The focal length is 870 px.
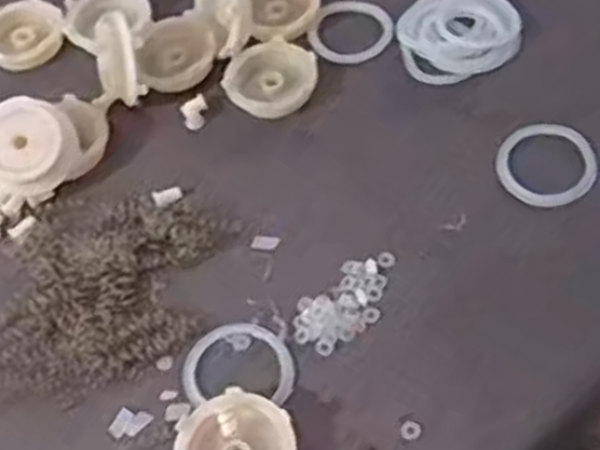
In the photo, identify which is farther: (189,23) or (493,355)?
(189,23)

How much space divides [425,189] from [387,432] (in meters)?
0.154

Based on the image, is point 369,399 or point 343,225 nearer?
point 369,399

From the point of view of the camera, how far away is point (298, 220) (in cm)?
51.5

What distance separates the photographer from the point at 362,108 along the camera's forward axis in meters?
0.559

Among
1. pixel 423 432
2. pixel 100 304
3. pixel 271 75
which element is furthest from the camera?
pixel 271 75

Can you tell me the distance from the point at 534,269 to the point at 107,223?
9.82 inches

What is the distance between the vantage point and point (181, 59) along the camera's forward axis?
59.0 cm

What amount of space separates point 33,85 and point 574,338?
0.391 meters

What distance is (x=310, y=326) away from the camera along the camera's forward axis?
1.560ft

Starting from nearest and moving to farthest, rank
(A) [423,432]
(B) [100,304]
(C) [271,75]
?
1. (A) [423,432]
2. (B) [100,304]
3. (C) [271,75]

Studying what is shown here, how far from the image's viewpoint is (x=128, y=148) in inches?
22.02

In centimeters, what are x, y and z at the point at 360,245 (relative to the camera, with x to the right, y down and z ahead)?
(3.5, 1.2, 50.0)

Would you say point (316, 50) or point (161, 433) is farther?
point (316, 50)

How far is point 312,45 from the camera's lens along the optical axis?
23.36 inches

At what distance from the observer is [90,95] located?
596 millimetres

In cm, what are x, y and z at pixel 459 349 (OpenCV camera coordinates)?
(8.5, 6.6, 45.7)

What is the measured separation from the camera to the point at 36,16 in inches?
24.61

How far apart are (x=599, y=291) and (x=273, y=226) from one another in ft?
0.622

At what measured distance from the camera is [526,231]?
0.492 meters

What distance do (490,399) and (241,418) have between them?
127 mm

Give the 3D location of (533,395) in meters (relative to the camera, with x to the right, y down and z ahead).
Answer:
(0.119, 0.087, 0.434)

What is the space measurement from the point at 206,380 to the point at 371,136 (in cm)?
18.6
